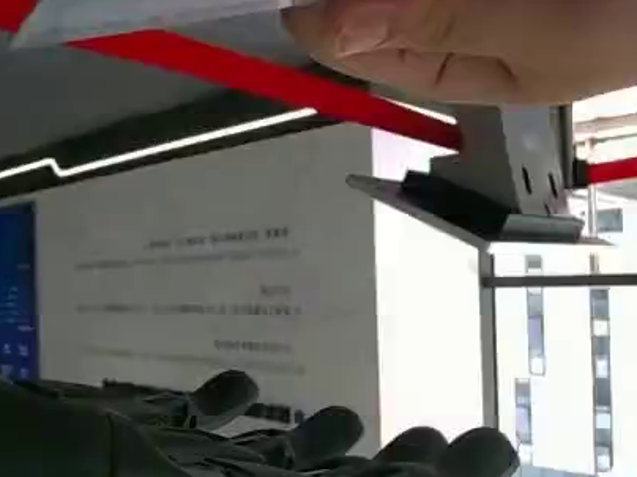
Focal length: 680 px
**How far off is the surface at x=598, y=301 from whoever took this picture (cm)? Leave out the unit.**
336.6

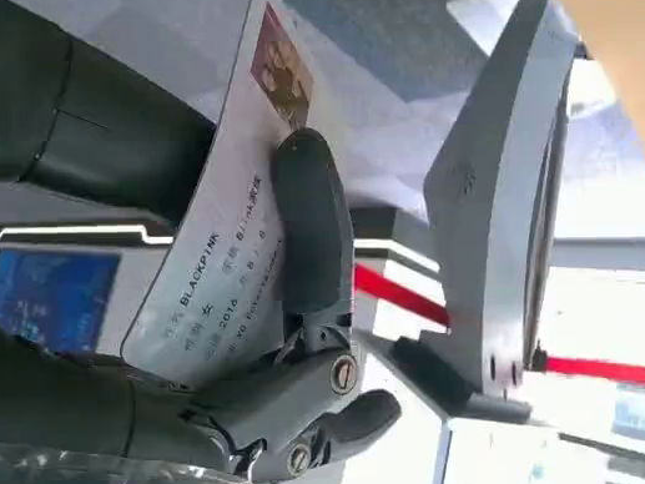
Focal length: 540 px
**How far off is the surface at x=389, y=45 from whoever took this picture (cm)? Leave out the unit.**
170.0

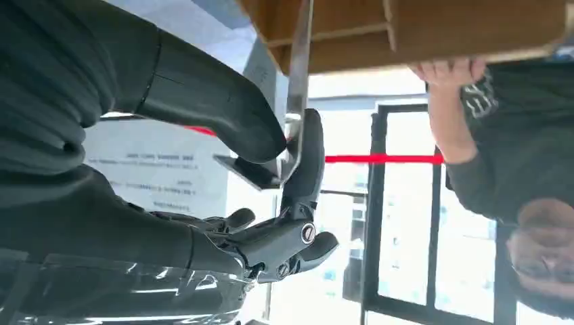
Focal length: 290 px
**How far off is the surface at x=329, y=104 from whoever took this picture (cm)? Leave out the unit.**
346.2

